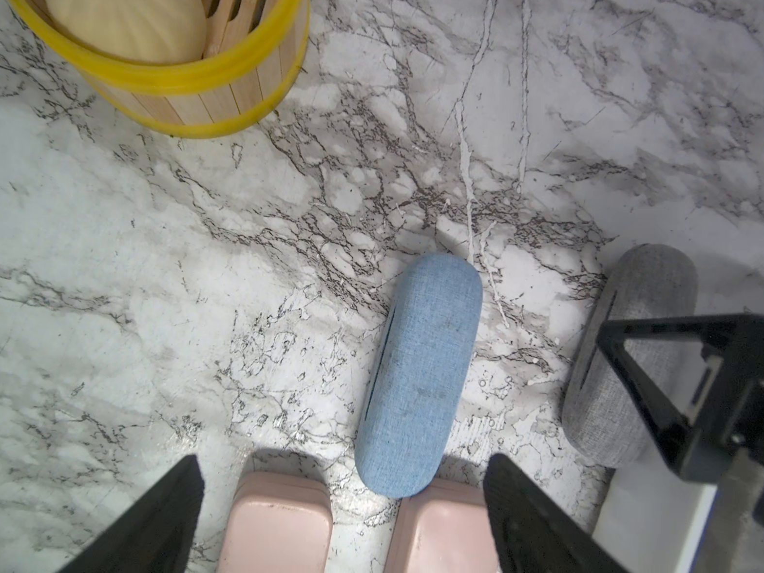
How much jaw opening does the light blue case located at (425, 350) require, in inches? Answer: The light blue case located at (425, 350): about 2.3 in.
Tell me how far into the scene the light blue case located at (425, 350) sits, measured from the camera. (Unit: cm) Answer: That's 20.8 cm.
